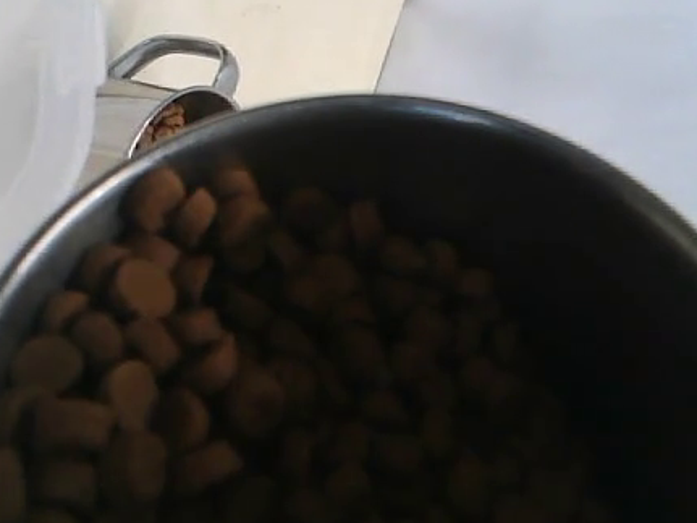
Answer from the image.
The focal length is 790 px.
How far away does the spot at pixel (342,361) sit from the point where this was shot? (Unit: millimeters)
Around 102mm.
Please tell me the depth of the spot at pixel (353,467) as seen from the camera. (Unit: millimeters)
Around 94mm.
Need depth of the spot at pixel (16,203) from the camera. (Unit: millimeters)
Around 141mm.
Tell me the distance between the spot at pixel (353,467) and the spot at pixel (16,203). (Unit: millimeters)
Around 83mm.
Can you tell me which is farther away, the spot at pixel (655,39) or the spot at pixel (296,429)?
The spot at pixel (655,39).
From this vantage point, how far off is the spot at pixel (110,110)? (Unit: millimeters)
Around 303mm.
